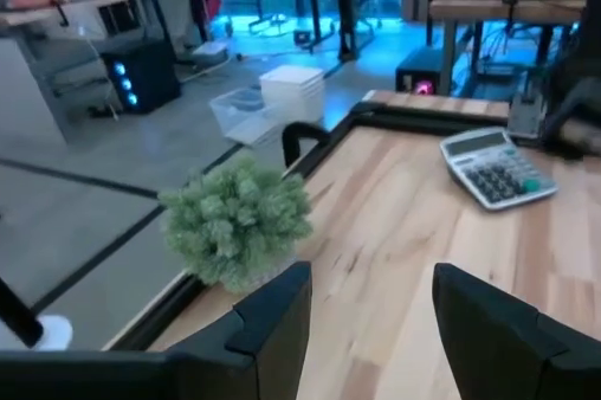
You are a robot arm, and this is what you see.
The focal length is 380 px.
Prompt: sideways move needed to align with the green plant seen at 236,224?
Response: Left 11.3cm.

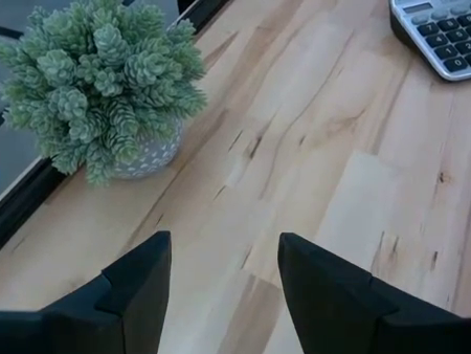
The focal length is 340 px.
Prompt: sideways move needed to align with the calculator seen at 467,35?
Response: Right 27.1cm.

